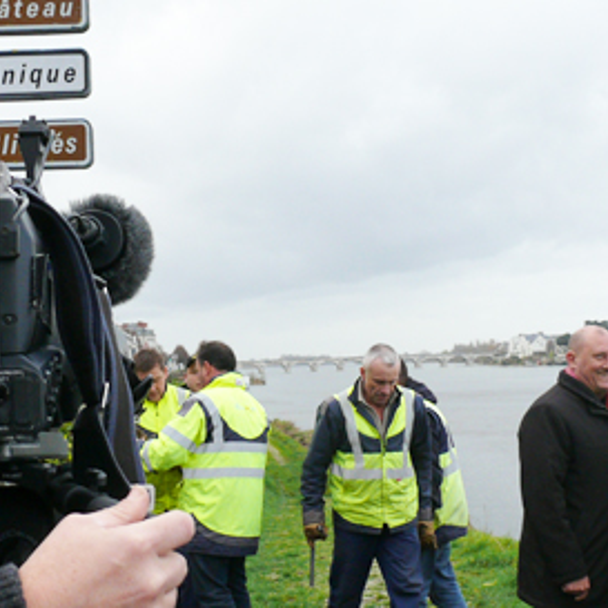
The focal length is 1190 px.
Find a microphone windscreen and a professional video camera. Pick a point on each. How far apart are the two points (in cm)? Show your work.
Microphone windscreen: at (128, 239), depth ≈ 122.5 cm
Professional video camera: at (10, 341), depth ≈ 94.8 cm
Offset across the image ≈ 12.4 cm
Depth offset = 122.5 - 94.8 = 27.7 cm
Straight-line distance = √(offset across the image² + depth offset²) = √(12.4² + 27.7²) = 30.3 cm
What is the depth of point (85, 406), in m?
1.029
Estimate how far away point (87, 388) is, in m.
1.026
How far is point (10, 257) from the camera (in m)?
0.947
